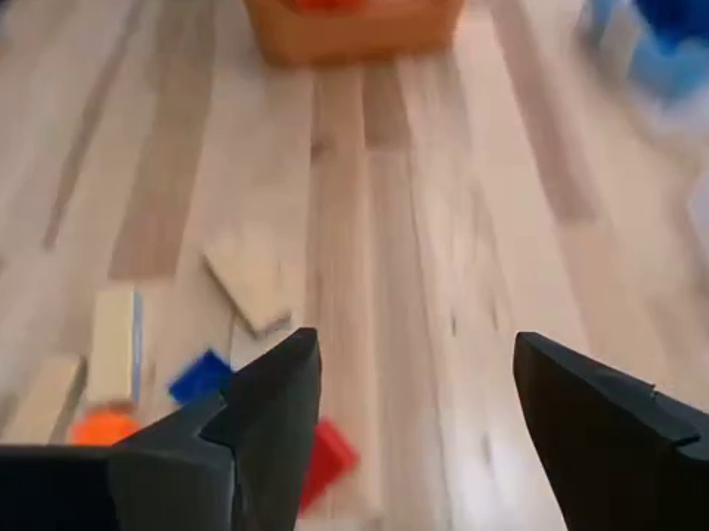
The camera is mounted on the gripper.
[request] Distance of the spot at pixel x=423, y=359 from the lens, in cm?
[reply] 28.7 cm, roughly.
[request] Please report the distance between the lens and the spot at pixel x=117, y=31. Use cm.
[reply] Roughly 48.5 cm from the viewpoint.
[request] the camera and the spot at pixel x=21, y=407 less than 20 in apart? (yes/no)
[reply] yes
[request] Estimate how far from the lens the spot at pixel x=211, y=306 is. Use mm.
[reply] The spot at pixel x=211, y=306 sits about 315 mm away.
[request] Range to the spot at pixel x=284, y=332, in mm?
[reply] Approximately 302 mm.
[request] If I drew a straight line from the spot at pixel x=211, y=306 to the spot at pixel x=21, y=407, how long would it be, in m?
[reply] Looks like 0.113 m.
